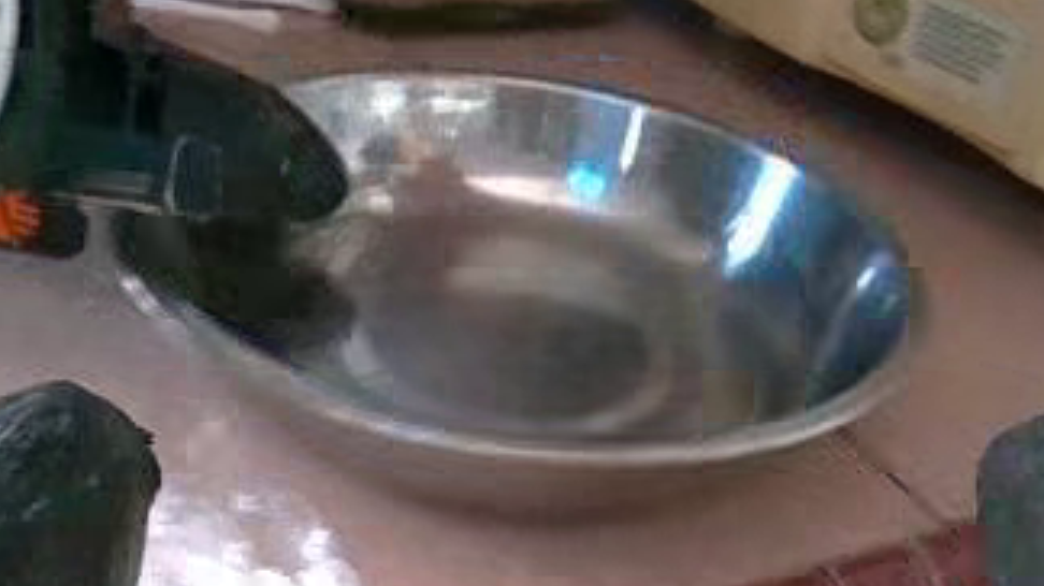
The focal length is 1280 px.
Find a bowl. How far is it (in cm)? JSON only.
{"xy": [571, 301], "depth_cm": 29.9}
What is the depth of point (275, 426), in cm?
25.0
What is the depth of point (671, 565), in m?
0.23
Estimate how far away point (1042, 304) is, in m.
0.33
